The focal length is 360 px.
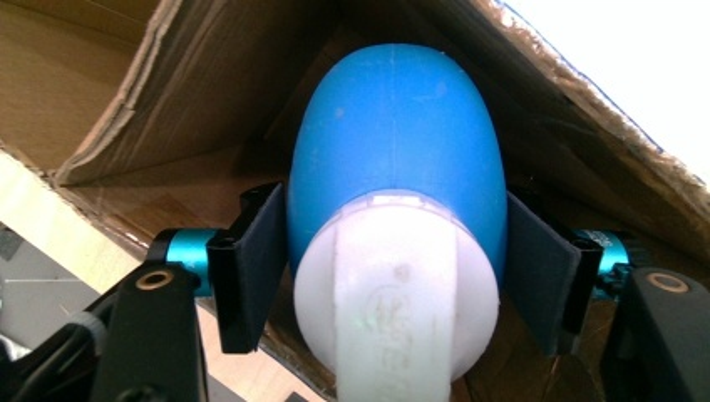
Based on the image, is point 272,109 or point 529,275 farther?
point 272,109

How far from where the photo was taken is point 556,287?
7.5 centimetres

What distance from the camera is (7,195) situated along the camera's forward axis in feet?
0.987

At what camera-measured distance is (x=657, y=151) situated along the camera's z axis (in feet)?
0.242

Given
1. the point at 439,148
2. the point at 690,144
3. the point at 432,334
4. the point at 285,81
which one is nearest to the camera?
the point at 432,334

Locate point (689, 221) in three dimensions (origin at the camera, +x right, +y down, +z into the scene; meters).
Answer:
(0.082, 0.005, 0.089)

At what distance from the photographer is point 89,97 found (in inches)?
5.10

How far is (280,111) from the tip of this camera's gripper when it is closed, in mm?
149

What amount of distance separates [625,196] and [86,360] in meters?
0.141

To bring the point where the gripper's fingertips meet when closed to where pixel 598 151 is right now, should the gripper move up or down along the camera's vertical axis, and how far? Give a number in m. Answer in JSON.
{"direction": "up", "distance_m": 0.020}

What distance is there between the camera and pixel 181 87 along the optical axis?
0.099 m

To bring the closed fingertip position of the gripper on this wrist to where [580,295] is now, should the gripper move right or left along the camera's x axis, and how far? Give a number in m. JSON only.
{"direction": "right", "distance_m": 0.036}

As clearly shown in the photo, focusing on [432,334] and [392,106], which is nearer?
[432,334]

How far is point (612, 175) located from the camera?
101 mm

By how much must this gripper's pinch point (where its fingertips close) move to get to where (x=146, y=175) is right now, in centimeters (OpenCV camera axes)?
(-7.6, -1.6, 0.1)

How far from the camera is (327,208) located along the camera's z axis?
7.9cm

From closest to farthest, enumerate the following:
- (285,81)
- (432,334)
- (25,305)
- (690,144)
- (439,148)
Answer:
1. (432,334)
2. (439,148)
3. (285,81)
4. (690,144)
5. (25,305)

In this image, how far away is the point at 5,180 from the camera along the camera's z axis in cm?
29.8

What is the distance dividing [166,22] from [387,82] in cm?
4.9

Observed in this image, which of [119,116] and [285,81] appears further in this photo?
[285,81]

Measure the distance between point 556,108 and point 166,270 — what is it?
94 mm

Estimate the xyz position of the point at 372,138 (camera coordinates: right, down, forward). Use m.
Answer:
(0.004, -0.014, 0.080)

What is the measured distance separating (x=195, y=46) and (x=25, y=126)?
51 millimetres

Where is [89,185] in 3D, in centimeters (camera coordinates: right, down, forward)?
(-6.8, -0.4, 9.2)

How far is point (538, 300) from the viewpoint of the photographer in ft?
0.268

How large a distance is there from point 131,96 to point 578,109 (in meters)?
0.098

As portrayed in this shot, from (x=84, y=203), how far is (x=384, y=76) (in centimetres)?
7.9
